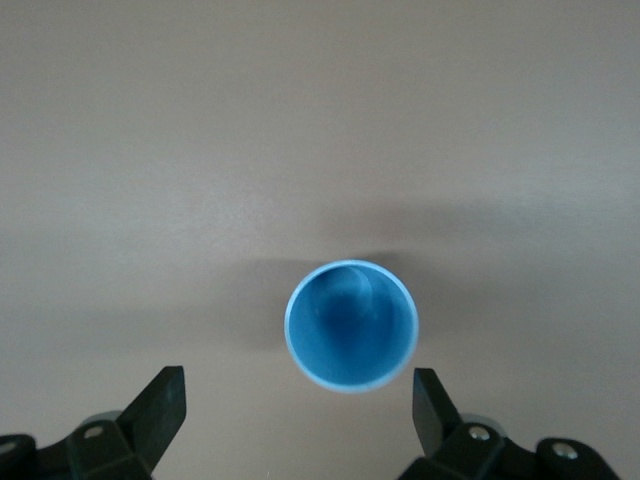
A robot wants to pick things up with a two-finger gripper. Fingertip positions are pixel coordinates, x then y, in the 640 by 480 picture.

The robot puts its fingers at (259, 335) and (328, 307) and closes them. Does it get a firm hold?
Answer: Yes

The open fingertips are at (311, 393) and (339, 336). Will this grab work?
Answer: Yes

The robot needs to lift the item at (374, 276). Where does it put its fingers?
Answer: [[297, 321], [395, 274]]

